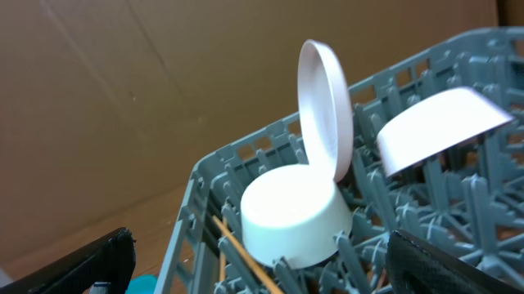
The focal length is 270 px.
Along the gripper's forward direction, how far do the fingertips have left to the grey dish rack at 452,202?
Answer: 15.0 cm
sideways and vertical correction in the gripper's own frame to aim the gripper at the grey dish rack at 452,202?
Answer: Right: 19.5 cm / down: 9.3 cm
